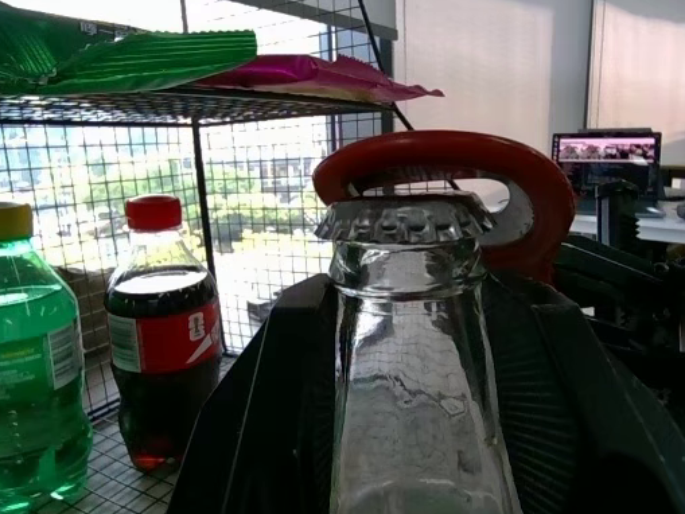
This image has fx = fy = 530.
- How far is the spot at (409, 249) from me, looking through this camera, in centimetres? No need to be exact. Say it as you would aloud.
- eight centimetres
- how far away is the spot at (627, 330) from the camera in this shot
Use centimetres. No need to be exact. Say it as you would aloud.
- fifteen centimetres
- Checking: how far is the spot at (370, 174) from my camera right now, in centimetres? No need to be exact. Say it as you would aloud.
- nine centimetres
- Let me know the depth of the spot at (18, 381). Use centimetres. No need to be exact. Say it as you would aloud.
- twenty-seven centimetres
